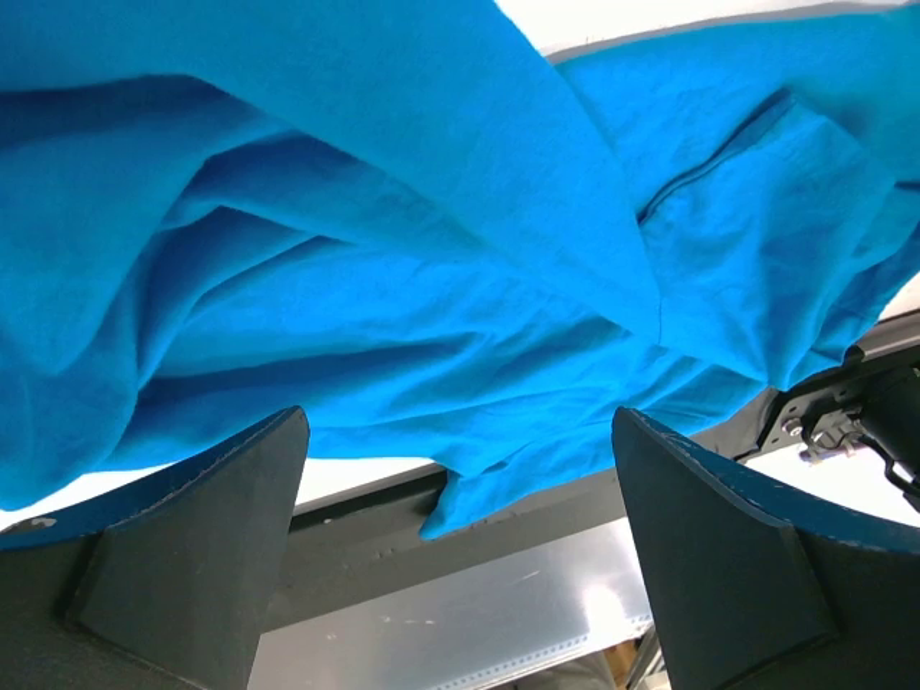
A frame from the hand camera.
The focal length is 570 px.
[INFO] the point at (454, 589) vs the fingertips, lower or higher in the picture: Lower
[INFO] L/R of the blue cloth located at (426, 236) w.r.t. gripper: Left
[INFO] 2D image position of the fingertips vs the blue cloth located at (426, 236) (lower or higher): Lower
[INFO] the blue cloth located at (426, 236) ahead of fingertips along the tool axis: 0.072 meters
